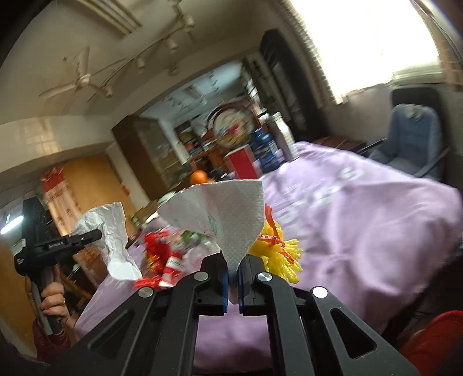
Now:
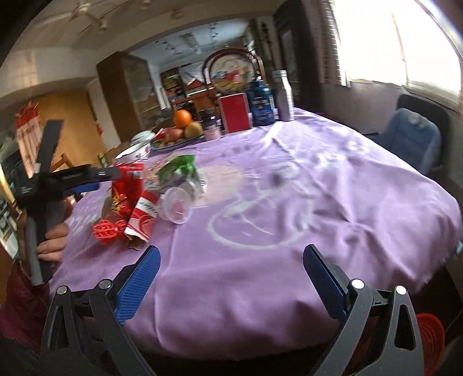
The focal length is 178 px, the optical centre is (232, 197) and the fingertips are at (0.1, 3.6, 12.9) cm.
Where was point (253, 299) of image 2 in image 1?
[248, 324]
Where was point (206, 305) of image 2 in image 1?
[215, 330]
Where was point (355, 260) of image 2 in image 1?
[331, 288]
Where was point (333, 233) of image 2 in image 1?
[313, 267]
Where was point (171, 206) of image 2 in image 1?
[194, 261]
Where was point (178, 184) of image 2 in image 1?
[196, 245]
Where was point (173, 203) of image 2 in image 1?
[195, 259]
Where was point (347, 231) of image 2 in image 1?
[328, 263]
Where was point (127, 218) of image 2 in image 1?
[161, 274]
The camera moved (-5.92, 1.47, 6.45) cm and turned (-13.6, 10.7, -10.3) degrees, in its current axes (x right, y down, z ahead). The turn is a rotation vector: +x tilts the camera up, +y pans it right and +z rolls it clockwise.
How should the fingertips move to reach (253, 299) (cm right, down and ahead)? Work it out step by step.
In image 1: (248, 324)
Lens distortion: significant, but it mostly cancels in the depth
Without the rotation = (248, 324) rotated by (13.6, -10.7, 10.3) degrees = (198, 268)
Parallax in x = 198 − 253 = -55 px
Pixels from centre = 198 − 232 = -34 px
Depth = (focal length × move right − pixels from centre × move ahead) / parallax = (178 × (-5.92) − (-34) × 6.45) / (-55) = (-1053.76 − (-219.3)) / (-55) = -834.46 / (-55) = 15.2 cm
Right of the camera ≈ 2.0 cm
Down from the camera ≈ 10.0 cm
Offset = (right, down, depth) − fingertips = (2.0, 10.0, 15.2) − (0.1, 3.6, 12.9) = (1.9, 6.4, 2.3) cm
Between the fingers? no
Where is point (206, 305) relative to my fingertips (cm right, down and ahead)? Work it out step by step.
In image 1: (215, 330)
Lens distortion: too large to triangulate
Depth by eye ≈ 14.4 cm
Right of the camera ≈ -2.5 cm
Down from the camera ≈ 10.2 cm
Offset = (right, down, depth) − fingertips = (-2.5, 10.2, 14.4) − (0.1, 3.6, 12.9) = (-2.6, 6.6, 1.5) cm
Between the fingers? no
